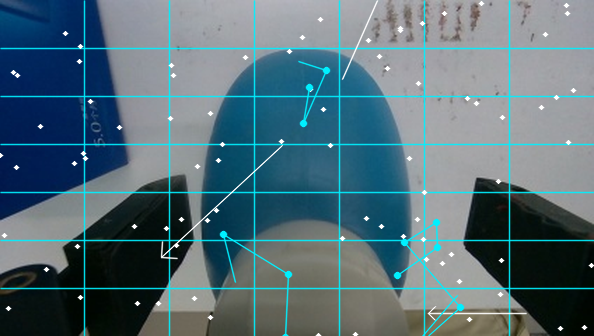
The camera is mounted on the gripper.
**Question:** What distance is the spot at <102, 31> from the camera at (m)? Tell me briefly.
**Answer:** Somewhere near 0.207 m.

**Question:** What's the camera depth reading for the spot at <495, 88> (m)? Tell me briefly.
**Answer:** 0.219 m, roughly.

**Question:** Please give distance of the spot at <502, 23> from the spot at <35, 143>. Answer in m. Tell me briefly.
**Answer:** Roughly 0.293 m.

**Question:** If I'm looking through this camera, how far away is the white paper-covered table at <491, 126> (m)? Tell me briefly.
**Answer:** 0.227 m or so.

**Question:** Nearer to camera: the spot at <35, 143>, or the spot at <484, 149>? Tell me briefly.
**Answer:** Should be the spot at <35, 143>.

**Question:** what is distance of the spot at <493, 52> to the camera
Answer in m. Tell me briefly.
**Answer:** 0.213 m.

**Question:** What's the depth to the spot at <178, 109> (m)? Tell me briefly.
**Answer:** Roughly 0.223 m from the viewpoint.

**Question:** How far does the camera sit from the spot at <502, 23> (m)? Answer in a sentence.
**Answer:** I'd estimate 0.208 m.

